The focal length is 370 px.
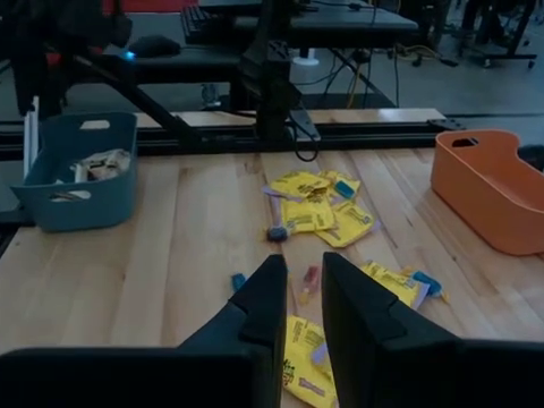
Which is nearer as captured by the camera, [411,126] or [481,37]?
[411,126]

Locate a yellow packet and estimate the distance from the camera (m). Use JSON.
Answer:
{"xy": [303, 347], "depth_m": 0.338}

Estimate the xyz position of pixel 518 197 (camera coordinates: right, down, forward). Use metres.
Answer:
(0.371, -0.009, 0.564)

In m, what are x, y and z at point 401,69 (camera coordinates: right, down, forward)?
(1.365, -1.418, 3.932)

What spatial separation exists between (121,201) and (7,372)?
0.455m

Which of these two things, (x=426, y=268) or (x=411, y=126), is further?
(x=411, y=126)

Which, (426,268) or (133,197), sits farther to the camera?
(133,197)

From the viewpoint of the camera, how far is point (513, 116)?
2.966 metres

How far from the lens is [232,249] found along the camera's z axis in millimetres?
450

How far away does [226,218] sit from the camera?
499 mm

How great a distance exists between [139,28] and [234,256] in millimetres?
912

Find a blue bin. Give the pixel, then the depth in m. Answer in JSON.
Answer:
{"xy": [78, 170], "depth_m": 0.533}

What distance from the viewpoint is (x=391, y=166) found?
2.086 ft

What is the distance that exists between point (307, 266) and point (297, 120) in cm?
34.3

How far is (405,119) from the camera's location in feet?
2.609

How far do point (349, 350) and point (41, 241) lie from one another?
1.563ft

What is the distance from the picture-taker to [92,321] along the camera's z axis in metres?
0.358

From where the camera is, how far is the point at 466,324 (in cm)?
38.1

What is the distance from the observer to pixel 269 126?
0.637m
